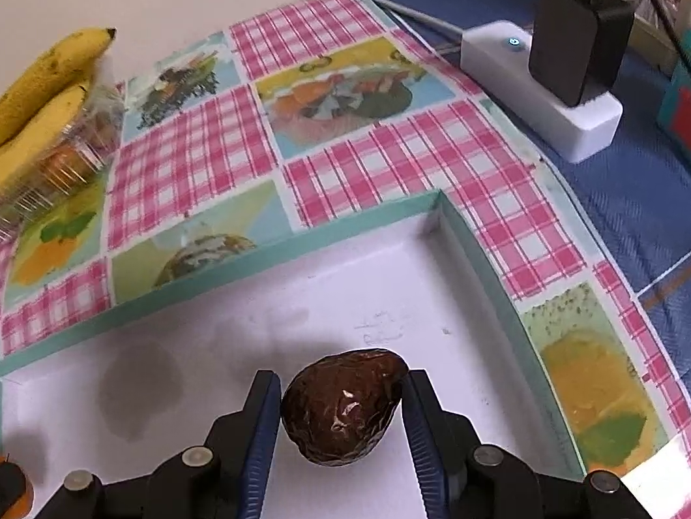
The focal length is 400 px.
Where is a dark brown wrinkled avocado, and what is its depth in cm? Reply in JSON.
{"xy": [337, 408], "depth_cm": 11.0}
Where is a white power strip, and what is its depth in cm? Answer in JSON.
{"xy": [496, 49], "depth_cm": 21.3}
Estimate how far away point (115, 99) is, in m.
0.287
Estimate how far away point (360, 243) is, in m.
0.184
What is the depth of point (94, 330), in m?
0.182
